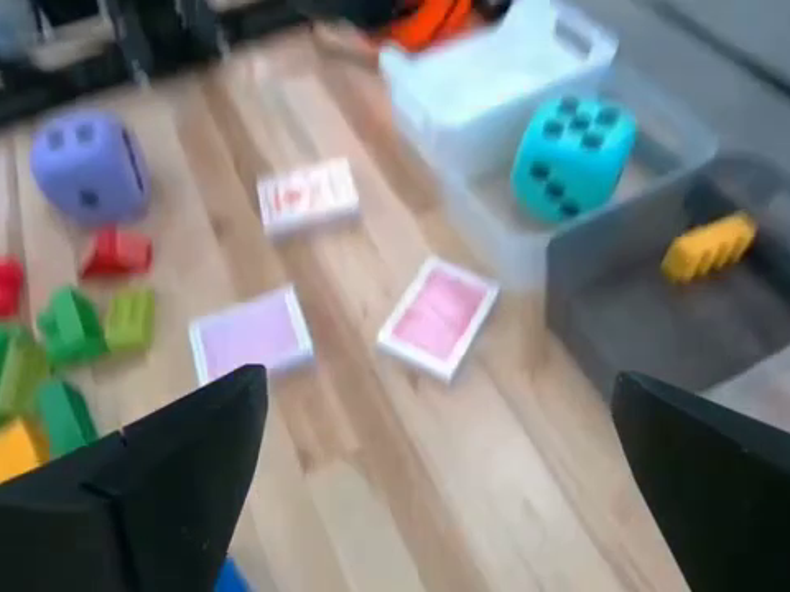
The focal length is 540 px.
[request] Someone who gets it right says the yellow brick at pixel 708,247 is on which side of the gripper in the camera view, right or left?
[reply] right
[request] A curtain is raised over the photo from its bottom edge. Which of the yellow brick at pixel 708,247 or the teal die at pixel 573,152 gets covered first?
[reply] the yellow brick
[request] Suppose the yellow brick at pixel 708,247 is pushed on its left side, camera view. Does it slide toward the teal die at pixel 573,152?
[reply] no
